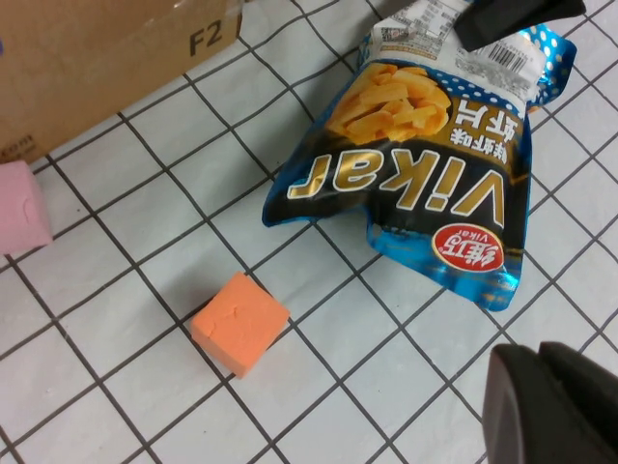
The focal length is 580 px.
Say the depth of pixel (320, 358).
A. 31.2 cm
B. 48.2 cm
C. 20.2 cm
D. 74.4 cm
A
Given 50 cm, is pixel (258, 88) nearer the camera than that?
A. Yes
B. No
A
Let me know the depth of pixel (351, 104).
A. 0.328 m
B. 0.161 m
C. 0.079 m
A
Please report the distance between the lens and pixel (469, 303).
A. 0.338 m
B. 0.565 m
A
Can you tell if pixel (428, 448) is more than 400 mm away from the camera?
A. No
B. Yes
A
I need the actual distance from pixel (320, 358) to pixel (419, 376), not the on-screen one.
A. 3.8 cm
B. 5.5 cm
B
